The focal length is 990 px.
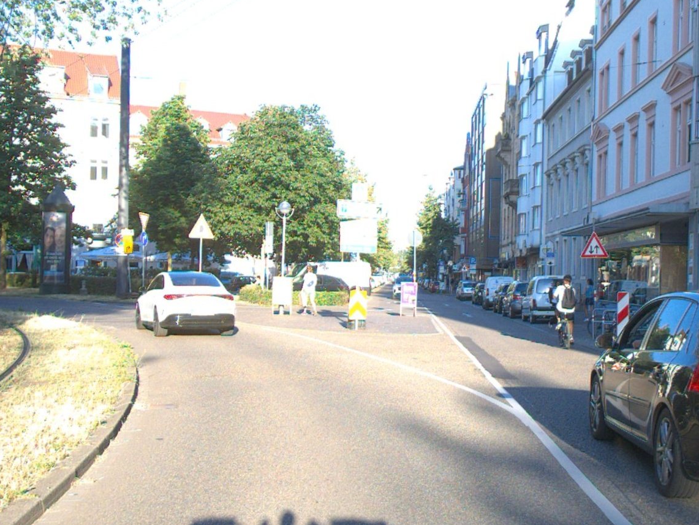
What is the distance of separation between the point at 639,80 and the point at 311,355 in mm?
25249

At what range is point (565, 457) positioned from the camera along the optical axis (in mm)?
8609

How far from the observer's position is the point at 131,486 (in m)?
7.34

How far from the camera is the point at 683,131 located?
33.2 metres

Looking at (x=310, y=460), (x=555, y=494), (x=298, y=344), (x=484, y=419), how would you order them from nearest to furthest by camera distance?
(x=555, y=494), (x=310, y=460), (x=484, y=419), (x=298, y=344)

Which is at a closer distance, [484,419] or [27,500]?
[27,500]

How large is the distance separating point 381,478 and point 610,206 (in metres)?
38.9

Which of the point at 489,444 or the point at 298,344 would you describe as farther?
the point at 298,344

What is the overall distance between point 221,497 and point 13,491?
139 centimetres

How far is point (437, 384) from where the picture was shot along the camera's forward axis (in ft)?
47.0

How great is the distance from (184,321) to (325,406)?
10.6 m

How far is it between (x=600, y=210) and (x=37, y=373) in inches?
1410

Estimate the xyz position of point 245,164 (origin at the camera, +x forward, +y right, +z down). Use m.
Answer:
(50.26, -5.20, -4.72)

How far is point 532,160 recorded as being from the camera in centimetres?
6725

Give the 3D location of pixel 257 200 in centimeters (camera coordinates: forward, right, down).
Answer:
(4865, -447, -287)

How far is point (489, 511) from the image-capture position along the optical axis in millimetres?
6534

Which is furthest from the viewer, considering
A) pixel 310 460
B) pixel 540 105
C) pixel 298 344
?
pixel 540 105

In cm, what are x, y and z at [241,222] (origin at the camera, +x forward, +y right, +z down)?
(4879, -531, -187)

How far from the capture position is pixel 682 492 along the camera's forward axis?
666 cm

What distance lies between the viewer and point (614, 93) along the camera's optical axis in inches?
1735

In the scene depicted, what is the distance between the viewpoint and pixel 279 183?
2021 inches

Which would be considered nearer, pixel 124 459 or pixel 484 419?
pixel 124 459

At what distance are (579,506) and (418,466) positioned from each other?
1.73 metres
